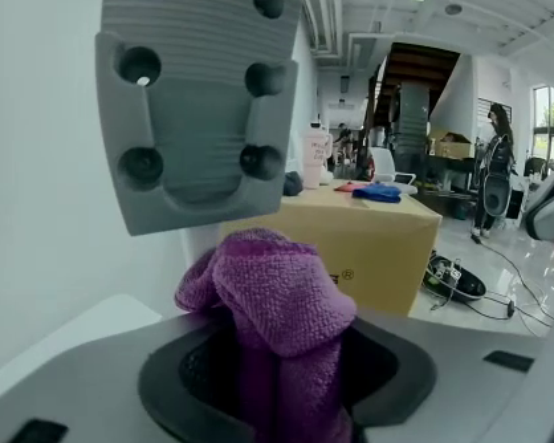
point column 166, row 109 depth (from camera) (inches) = 2.3
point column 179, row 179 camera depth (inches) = 2.8
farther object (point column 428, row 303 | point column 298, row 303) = point column 428, row 303
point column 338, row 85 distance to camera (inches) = 144.7
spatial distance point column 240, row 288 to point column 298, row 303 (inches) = 0.9
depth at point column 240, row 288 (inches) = 3.0
